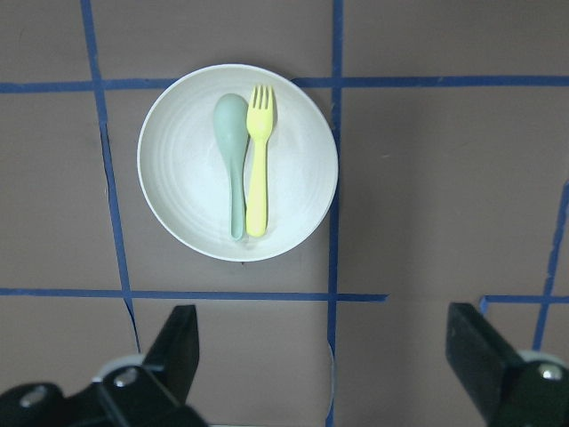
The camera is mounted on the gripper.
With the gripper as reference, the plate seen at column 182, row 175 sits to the left.
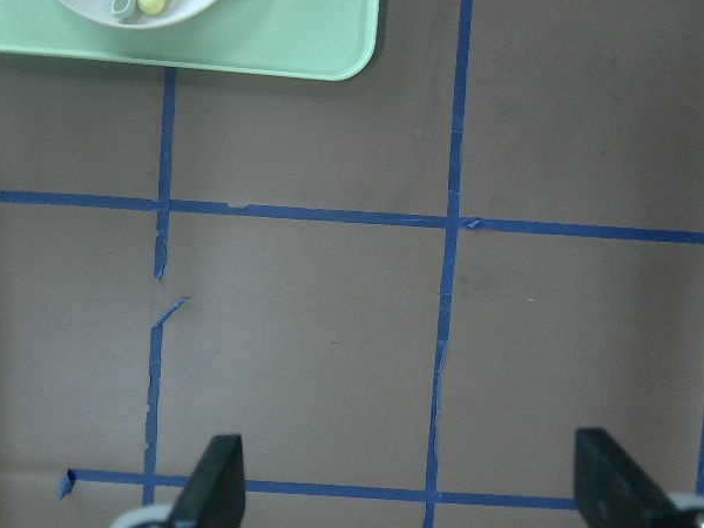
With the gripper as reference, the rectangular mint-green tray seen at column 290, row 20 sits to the left.
